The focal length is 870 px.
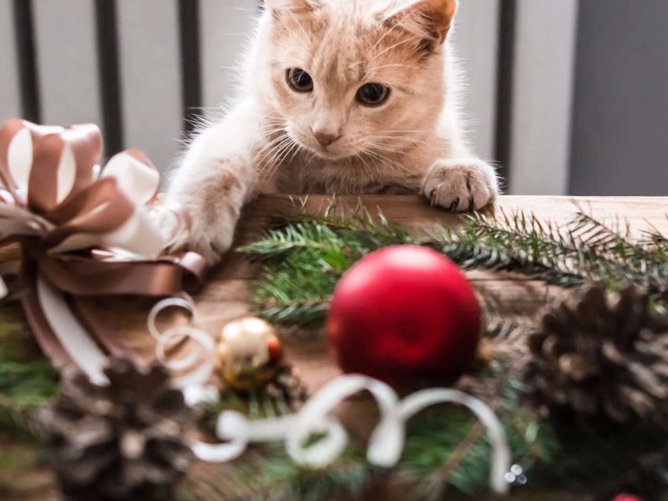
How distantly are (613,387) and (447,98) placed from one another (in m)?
0.74

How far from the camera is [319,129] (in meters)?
0.95

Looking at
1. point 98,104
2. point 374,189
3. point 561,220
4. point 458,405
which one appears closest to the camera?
point 458,405

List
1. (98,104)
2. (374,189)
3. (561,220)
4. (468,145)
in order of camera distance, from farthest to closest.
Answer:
(98,104), (468,145), (374,189), (561,220)

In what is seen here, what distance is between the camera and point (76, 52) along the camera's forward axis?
1.49 meters

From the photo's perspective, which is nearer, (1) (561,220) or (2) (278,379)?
(2) (278,379)

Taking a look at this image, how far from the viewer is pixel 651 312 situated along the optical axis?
0.52 meters

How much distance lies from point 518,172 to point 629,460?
1190mm

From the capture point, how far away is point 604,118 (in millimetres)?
1608

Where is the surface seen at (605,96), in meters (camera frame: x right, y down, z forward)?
(0.50, -0.28, 1.59)

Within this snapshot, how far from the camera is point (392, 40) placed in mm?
1002

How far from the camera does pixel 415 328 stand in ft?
1.57

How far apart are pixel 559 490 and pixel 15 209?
0.43 metres

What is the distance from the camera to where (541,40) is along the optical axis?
1.49 metres

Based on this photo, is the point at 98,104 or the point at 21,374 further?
the point at 98,104

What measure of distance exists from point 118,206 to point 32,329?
0.34 ft

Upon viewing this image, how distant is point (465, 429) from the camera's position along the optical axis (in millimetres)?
448

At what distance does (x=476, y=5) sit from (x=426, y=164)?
57cm

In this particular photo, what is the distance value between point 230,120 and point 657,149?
91 centimetres

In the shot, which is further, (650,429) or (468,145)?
(468,145)

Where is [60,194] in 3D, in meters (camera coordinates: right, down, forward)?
(-0.22, -0.04, 0.69)

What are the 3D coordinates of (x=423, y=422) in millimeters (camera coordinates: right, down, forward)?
(48, 92, 463)

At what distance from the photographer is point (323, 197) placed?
0.84 m
